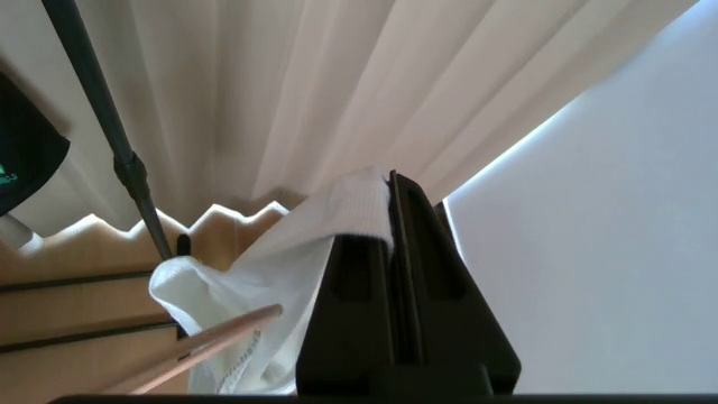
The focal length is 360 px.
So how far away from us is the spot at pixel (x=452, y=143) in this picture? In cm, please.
110.8 centimeters.

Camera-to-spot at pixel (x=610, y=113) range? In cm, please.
91.5 centimeters.

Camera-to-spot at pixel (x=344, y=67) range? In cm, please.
74.1 centimeters.

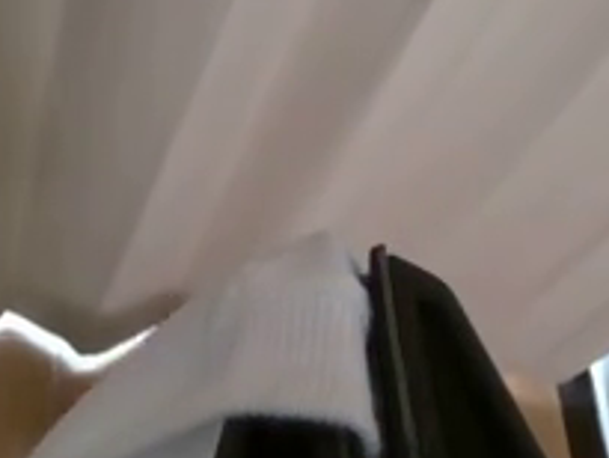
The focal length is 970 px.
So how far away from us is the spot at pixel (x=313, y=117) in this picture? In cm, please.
94.8 centimeters.

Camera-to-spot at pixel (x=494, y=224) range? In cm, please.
114.9 centimeters.

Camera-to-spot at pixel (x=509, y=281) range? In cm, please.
128.2 centimeters.

